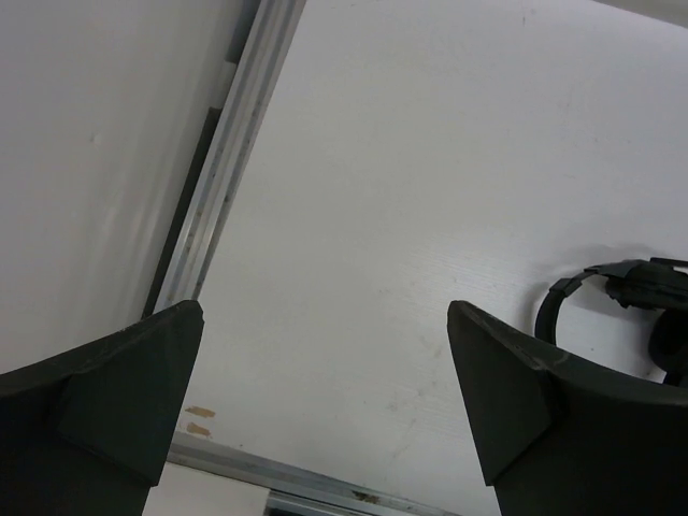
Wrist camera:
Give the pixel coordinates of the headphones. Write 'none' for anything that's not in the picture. column 648, row 285
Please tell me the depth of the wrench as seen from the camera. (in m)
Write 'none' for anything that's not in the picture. none
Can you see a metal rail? yes
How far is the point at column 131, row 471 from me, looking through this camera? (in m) 0.099
